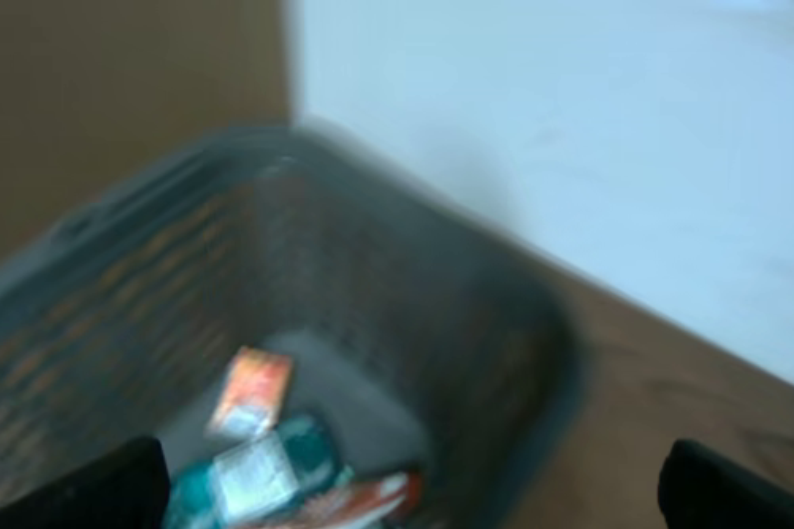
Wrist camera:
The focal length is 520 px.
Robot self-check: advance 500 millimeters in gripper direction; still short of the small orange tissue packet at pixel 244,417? no
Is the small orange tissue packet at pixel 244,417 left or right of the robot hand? left
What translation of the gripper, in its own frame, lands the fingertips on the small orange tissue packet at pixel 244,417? left by 152 millimeters; down by 245 millimeters; forward by 301 millimeters
